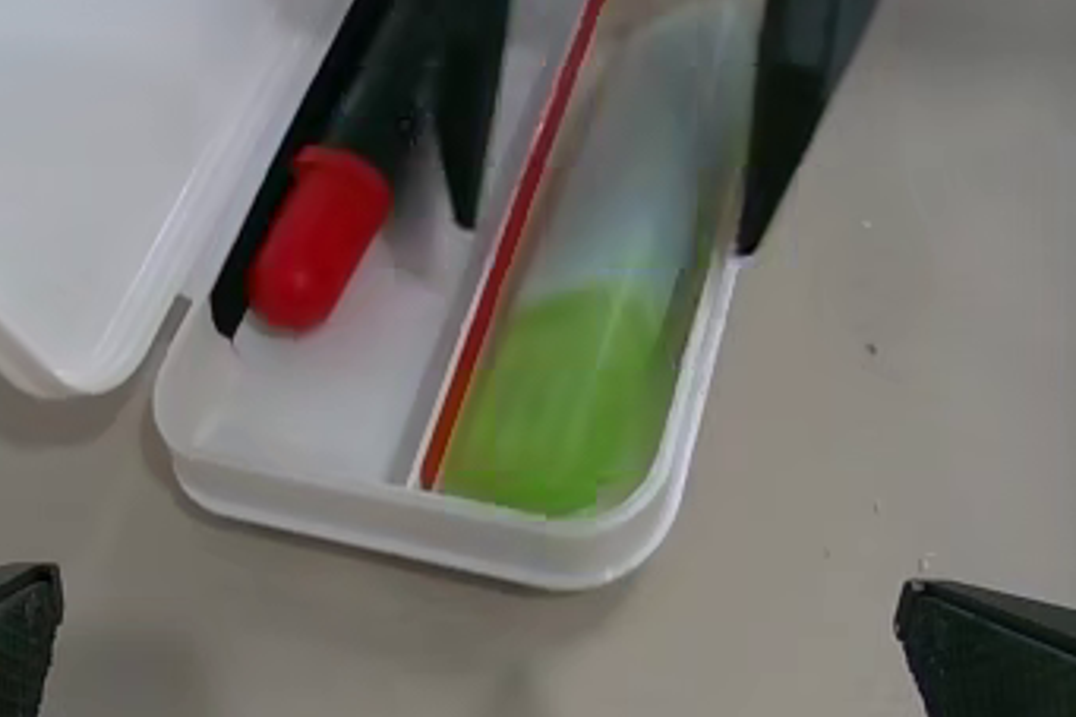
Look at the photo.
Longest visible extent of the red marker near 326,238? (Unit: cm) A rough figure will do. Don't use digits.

four centimetres

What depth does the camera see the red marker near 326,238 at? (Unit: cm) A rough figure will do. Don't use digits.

twenty-three centimetres

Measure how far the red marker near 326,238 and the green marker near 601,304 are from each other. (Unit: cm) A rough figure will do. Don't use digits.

five centimetres

